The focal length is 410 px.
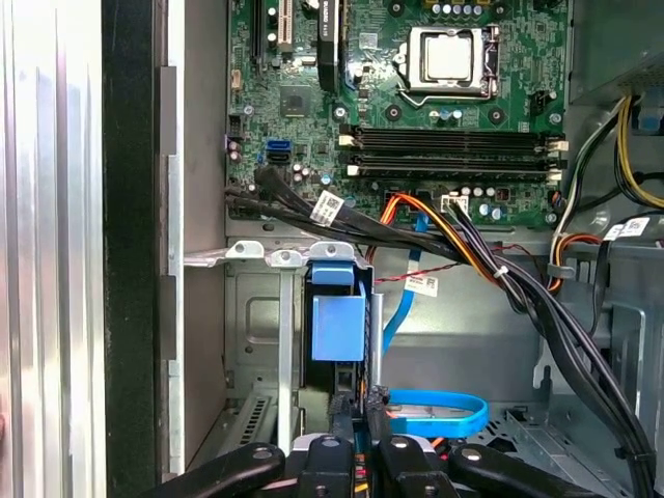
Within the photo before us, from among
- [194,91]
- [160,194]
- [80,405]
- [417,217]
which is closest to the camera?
[160,194]

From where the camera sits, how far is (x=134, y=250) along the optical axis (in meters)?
0.145

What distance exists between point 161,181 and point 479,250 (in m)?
0.185

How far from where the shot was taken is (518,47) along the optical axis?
294 millimetres

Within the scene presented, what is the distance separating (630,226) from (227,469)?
24.4 centimetres

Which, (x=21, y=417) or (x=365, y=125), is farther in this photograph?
(x=21, y=417)

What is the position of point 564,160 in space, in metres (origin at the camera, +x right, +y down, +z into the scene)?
(0.161, -0.065, 0.280)

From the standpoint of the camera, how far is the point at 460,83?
29.1 centimetres

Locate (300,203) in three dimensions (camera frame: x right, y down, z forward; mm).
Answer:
(-17, -29, 238)

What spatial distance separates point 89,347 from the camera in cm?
32.5

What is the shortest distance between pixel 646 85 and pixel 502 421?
25.3 cm

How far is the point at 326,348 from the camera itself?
0.538 ft

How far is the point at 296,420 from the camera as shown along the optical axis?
171 millimetres

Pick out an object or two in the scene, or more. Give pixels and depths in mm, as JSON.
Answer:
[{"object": "disk", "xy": [339, 322], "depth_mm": 164}]

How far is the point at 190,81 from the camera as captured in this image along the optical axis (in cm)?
22.3

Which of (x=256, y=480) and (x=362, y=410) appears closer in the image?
(x=256, y=480)

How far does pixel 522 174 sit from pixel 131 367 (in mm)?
265

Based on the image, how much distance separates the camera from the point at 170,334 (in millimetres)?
153
